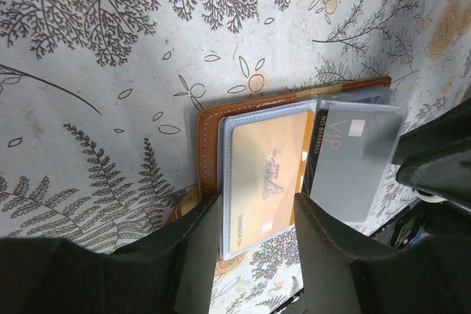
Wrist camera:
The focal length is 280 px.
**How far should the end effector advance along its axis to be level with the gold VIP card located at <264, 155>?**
1.7 centimetres

